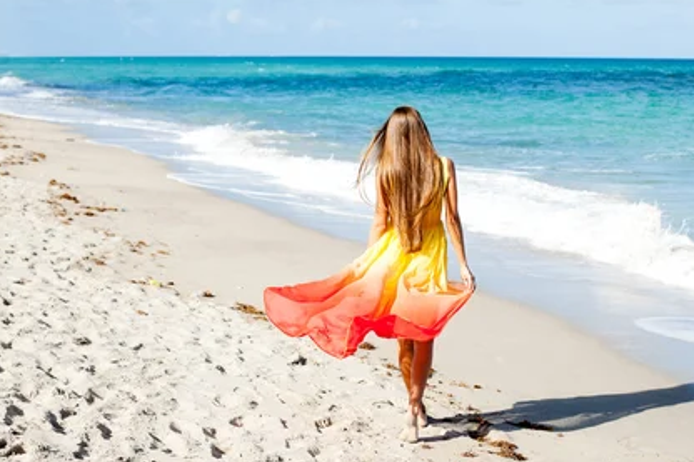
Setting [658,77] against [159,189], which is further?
[658,77]

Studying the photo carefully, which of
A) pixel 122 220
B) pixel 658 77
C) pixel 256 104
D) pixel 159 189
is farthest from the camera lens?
pixel 658 77

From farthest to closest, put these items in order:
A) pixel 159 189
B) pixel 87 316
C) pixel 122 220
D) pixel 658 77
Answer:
pixel 658 77
pixel 159 189
pixel 122 220
pixel 87 316

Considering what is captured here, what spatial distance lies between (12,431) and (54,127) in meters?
22.6

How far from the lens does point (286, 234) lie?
1144 cm

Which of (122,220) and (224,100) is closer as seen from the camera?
(122,220)

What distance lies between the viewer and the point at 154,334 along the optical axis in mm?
6759

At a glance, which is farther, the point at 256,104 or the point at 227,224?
the point at 256,104

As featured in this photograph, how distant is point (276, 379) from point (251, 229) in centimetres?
560

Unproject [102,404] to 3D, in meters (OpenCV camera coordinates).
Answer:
(-1.27, 0.90, 5.21)

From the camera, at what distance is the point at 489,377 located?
6.71 m

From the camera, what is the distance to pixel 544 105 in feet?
132

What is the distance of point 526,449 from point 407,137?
1.82 m

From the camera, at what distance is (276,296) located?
5404 millimetres

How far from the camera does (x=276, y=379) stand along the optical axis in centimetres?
614

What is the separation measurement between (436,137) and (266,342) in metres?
20.2

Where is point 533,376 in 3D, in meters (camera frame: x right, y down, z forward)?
(1.29, 1.00, 6.78)

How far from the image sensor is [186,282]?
8775 mm

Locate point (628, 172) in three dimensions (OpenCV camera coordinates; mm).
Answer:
(5303, -1105, 18511)

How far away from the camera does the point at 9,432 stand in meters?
4.53

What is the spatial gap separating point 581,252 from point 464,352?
409cm

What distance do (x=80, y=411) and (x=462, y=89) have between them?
176 ft

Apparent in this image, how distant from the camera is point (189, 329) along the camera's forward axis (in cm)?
703
